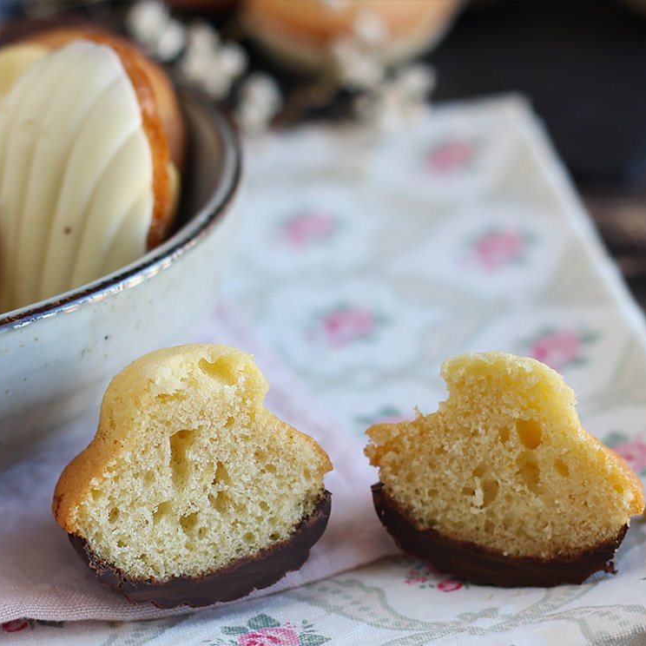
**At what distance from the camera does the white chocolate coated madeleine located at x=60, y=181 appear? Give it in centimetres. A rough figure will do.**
The depth is 35 centimetres.

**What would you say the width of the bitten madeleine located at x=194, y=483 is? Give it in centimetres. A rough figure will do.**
I'd say 4 centimetres.

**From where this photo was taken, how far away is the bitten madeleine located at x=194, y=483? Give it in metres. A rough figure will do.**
Estimated at 0.31 metres.

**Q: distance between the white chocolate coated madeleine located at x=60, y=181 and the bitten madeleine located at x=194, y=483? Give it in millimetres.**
Best guess: 72 millimetres.

